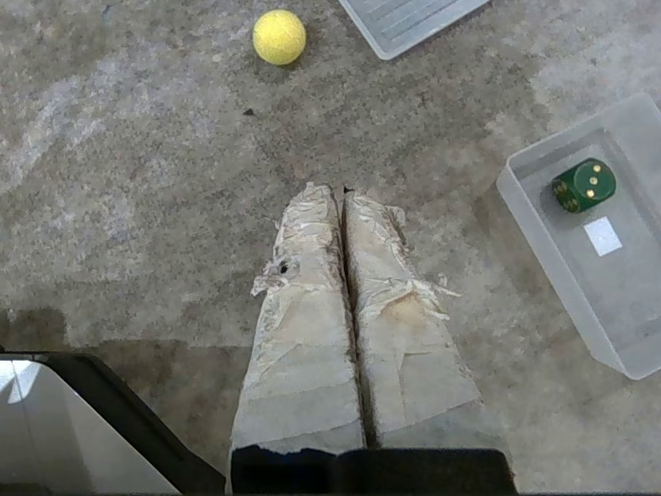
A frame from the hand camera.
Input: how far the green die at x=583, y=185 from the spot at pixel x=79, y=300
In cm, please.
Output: Roughly 61.4 cm
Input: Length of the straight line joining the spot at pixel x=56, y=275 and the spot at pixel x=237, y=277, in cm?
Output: Roughly 23.3 cm
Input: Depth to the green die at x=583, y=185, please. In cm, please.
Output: Roughly 59.0 cm
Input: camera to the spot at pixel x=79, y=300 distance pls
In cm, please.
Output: Roughly 62.5 cm
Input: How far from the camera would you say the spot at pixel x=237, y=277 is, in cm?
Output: Roughly 62.9 cm
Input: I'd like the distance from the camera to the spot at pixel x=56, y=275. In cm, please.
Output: Roughly 62.8 cm
